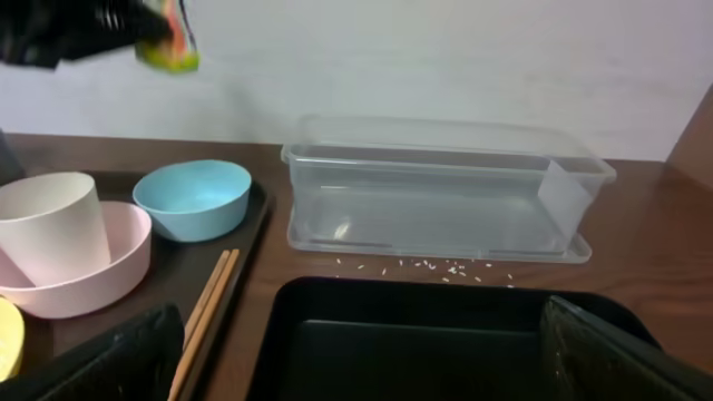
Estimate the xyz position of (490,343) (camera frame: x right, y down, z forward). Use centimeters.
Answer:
(10.9, 11.5, 28.6)

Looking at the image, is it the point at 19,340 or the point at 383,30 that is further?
the point at 383,30

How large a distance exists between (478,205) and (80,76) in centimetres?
62.2

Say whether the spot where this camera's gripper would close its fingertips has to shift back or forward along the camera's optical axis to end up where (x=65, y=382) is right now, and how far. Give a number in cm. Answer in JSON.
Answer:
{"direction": "back", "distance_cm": 3.6}

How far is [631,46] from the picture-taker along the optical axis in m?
0.530

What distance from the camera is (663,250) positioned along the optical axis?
0.409 meters

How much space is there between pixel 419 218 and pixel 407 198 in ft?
0.091

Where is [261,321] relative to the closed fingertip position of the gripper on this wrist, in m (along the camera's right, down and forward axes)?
(-0.075, 0.066, 0.202)

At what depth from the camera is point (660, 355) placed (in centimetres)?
6.4

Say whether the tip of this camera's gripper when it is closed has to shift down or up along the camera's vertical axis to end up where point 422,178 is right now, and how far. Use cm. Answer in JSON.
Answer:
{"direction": "up", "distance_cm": 5.4}

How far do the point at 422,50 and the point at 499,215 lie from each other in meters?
0.270

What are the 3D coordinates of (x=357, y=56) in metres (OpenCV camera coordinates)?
(0.006, -0.215, 0.544)

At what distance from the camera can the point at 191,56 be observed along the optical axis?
0.300 meters

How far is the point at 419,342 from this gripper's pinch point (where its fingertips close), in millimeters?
212

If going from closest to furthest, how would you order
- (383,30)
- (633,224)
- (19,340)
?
(19,340)
(633,224)
(383,30)

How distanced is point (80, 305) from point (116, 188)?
221mm

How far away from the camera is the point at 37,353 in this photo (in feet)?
0.858

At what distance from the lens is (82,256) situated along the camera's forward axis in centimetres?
29.0

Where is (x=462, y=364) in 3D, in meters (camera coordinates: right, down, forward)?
(0.082, 0.125, 0.270)

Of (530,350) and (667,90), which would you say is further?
(667,90)

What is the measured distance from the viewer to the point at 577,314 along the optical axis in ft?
0.265

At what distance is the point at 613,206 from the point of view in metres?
0.486

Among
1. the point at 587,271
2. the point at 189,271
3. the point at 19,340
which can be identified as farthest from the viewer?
the point at 587,271

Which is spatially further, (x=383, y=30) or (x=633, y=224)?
(x=383, y=30)

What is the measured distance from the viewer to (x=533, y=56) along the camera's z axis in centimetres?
54.0

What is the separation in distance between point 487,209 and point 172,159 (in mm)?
459

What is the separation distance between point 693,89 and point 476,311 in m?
0.578
